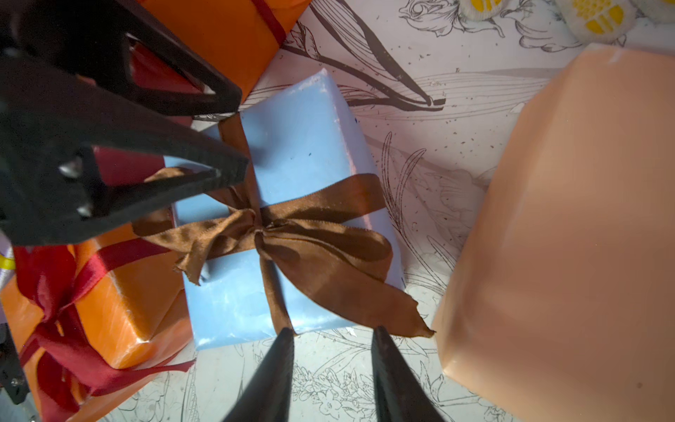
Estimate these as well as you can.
The camera depth at the brown ribbon at (263,226) is 13 cm.
The straight-line distance between the blue box at (303,146) and the brown ribbon at (263,226) is 5 cm.
Given the blue box at (303,146) and the point at (514,45), the farther one from the lens is the point at (514,45).
From the lens, the point at (558,280) is about 11 cm away.
The distance from the camera to the point at (553,345) comes out to 11 cm.
Comparing the point at (482,193) with the point at (104,73), the nearer to the camera is the point at (104,73).
The point at (534,143) lies at roughly 12 cm from the camera.
